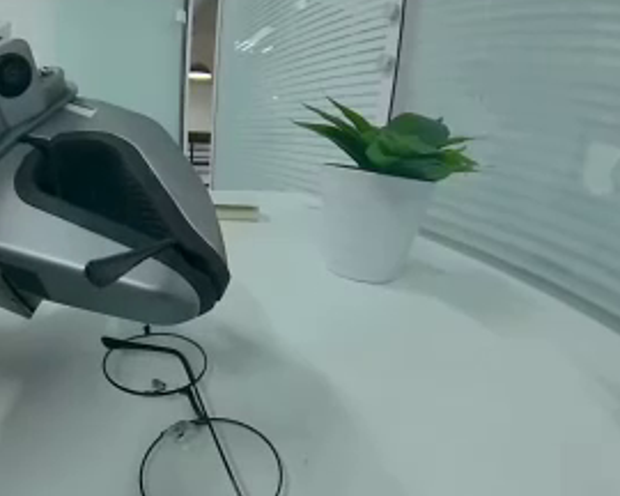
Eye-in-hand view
How far does the spot at (159, 120) lie from the point of view of this shot?
[1] 1.11 m [2] 4.44 m [3] 2.22 m

[3]

How far does the spot at (350, 393) lie from the point of view of this shot?
[1] 0.27 m [2] 0.17 m

[2]

How far does the spot at (416, 393) lie from the point of view of this shot?
[1] 0.10 m [2] 0.58 m [3] 0.18 m [4] 0.32 m

[3]

